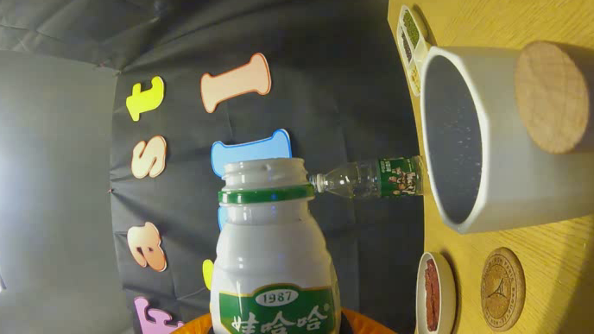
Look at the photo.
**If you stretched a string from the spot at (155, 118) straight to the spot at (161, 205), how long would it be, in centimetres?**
approximately 42.7 cm

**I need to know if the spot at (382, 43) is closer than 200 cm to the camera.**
yes

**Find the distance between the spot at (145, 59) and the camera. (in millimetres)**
approximately 1164 mm

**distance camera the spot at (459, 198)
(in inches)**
approximately 4.2 in

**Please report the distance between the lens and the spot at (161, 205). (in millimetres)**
approximately 1008 mm

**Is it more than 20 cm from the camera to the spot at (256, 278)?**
no

